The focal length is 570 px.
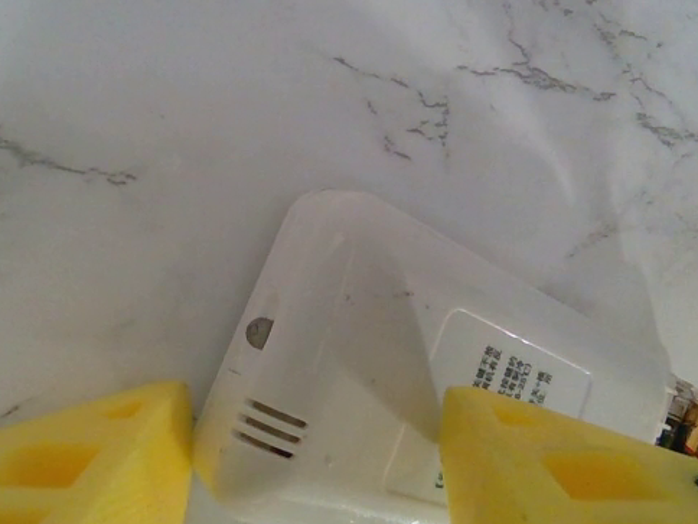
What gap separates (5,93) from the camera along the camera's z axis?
75mm

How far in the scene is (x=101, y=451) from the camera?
0.068m

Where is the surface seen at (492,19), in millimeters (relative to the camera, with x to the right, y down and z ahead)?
(30, -50, 116)

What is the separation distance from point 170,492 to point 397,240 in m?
0.051

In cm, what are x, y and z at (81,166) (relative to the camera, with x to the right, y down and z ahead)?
(-4.0, -1.4, 8.1)

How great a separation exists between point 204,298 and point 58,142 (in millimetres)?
33

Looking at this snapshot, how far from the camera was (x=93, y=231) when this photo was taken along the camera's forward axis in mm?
83

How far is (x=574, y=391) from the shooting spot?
0.112 metres

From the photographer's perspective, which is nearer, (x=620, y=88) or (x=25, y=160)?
(x=25, y=160)

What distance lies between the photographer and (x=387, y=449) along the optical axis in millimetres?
92

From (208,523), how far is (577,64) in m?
0.122

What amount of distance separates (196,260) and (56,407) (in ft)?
0.100

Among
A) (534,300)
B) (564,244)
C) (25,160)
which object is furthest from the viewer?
(564,244)

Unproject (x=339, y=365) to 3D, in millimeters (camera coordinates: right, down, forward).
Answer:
(-2, 16, 87)

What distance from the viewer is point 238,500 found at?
0.085m

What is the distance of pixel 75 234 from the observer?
0.082 m

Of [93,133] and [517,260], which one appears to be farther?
[517,260]

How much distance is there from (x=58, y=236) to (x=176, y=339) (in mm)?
25

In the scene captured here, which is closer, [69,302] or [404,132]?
[69,302]

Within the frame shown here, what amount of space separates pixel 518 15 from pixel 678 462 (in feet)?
0.297

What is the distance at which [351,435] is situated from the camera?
89 millimetres

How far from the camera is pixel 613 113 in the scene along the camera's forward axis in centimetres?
13.7

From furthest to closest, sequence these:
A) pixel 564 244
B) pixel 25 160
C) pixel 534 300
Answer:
pixel 564 244
pixel 534 300
pixel 25 160
